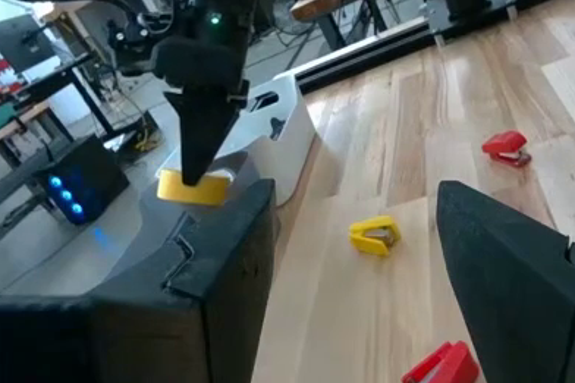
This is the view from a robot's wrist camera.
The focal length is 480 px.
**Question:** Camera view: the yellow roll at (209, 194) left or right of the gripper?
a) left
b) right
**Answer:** a

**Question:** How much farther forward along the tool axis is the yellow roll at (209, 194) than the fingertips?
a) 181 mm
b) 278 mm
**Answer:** b

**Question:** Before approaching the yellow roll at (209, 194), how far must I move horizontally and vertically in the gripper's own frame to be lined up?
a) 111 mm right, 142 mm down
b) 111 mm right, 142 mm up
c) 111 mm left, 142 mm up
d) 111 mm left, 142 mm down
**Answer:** d

